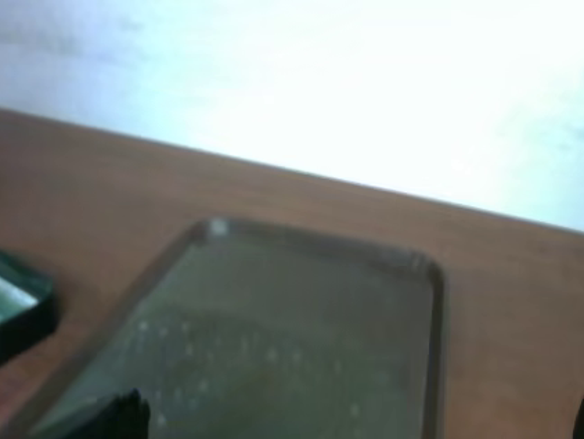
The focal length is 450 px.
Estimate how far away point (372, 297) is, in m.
0.471
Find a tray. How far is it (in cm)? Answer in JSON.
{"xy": [278, 362], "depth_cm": 38.8}
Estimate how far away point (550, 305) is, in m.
0.489
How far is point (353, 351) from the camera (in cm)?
40.6
